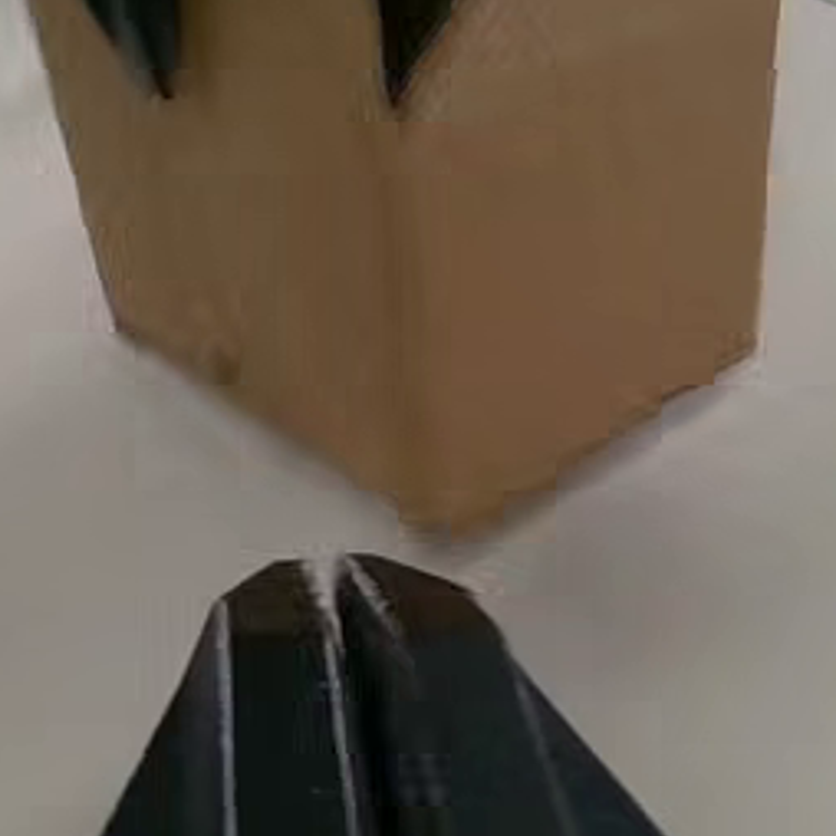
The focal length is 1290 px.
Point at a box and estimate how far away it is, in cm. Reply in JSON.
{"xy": [406, 31], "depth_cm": 15.1}
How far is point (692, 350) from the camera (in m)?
0.205
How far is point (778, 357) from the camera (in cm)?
22.2
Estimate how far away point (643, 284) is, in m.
0.191
